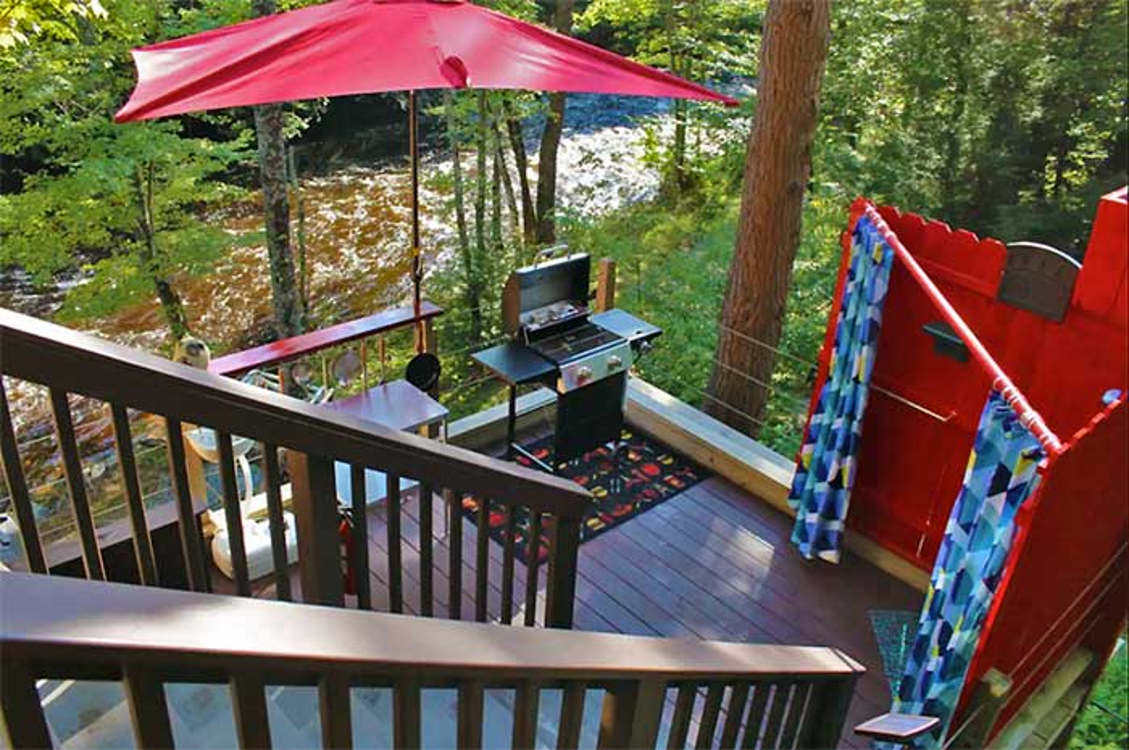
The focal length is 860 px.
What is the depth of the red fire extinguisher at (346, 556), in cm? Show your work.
Edges: (345, 508), (347, 594)
Actual size: about 34.8 cm
Size in pixels = sqrt((347 - 345)^2 + (594 - 508)^2) = 86 px
Depth = focal length * actual size / size in pixels = 860 * 34.8 / 86 = 348.0 cm
